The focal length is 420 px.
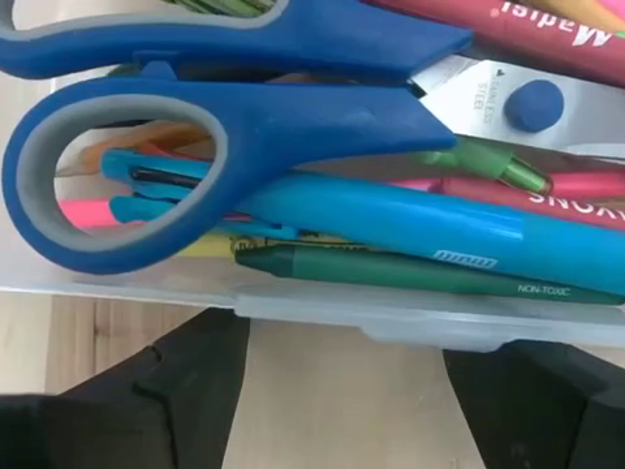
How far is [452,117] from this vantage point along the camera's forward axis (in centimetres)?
7.2

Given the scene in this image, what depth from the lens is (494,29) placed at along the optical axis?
0.073 metres

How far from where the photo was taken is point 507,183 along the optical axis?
7.9 cm

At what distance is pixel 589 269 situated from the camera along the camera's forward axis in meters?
0.074

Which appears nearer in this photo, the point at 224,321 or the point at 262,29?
the point at 262,29

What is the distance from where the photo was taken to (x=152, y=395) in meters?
0.058

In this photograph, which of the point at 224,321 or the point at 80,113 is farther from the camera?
the point at 224,321

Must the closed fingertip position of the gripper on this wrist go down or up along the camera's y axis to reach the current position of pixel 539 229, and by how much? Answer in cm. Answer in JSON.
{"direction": "up", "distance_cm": 2.0}

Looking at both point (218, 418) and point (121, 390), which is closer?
point (121, 390)

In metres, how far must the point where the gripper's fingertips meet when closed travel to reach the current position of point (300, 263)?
0.035

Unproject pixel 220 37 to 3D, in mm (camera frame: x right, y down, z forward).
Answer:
(-14, -31, 66)

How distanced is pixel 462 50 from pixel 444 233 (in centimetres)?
3.3

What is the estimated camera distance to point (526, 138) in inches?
2.92

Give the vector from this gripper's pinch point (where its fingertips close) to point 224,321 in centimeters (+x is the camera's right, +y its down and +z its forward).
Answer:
(-2.6, -0.2, -2.2)

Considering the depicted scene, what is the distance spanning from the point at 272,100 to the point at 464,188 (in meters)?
0.039

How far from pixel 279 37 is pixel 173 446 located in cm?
6.4

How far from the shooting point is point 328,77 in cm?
7.1

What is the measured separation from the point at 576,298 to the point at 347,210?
1.95 inches

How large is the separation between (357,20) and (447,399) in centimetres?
8.7

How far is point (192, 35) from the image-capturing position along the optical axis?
6.5 centimetres

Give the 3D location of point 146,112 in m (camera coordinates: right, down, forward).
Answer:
(-0.026, -0.019, 0.065)

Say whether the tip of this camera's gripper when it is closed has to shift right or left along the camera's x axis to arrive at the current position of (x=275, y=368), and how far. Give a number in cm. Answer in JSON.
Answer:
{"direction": "left", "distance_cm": 1.7}

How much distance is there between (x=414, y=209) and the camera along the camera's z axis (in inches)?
2.79

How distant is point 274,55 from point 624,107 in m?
0.063

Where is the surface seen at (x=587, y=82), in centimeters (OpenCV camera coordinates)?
(4.9, -2.7, 7.5)
